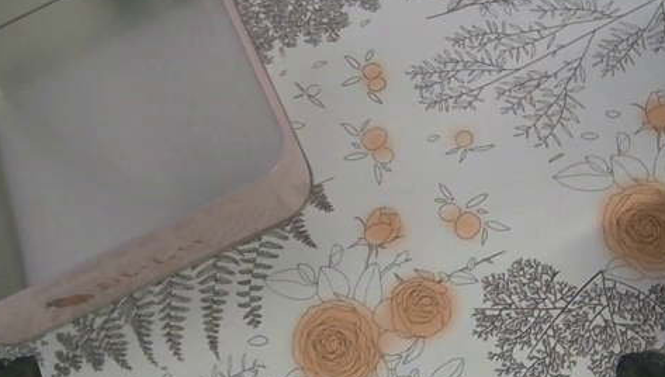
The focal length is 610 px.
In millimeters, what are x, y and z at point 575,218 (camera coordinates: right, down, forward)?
(108, 13, 275)

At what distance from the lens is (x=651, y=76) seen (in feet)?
0.947

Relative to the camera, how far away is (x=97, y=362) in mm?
287

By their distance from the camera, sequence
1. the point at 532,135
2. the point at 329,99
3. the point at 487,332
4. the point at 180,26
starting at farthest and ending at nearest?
the point at 180,26
the point at 329,99
the point at 532,135
the point at 487,332

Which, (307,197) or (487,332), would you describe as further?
(307,197)

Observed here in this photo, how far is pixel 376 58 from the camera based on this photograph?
0.313 m

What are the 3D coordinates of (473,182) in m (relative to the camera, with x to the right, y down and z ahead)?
(0.065, -0.003, 0.287)

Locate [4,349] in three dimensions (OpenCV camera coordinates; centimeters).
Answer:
(-16.1, 7.9, 29.5)

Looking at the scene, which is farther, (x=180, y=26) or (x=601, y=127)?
(x=180, y=26)

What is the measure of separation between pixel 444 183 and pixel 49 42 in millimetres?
243

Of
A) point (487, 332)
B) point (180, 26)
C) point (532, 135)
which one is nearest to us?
point (487, 332)

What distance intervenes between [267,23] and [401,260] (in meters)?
0.148

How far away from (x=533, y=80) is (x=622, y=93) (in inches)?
1.59

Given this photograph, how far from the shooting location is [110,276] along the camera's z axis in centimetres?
26.3

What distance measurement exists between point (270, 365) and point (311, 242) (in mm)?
58

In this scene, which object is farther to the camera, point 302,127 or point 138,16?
point 138,16

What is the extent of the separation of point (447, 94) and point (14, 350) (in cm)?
24.7

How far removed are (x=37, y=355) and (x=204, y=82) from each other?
0.161 metres

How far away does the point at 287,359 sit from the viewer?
10.84 inches

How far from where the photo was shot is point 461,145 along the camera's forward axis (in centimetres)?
29.3

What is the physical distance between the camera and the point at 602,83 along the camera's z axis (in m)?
0.291

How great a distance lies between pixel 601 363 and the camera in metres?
0.256

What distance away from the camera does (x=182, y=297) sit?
0.290m
